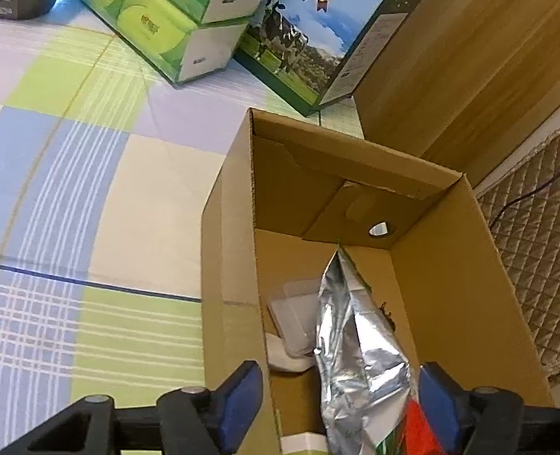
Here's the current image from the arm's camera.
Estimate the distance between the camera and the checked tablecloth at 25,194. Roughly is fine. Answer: 336 mm.
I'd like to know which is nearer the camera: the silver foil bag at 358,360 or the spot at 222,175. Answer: The silver foil bag at 358,360.
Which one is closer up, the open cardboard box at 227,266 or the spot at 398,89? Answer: The open cardboard box at 227,266.
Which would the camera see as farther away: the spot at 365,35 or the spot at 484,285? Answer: The spot at 365,35.
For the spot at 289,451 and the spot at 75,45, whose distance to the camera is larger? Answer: The spot at 75,45.
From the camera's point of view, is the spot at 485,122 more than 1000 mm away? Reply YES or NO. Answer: NO.
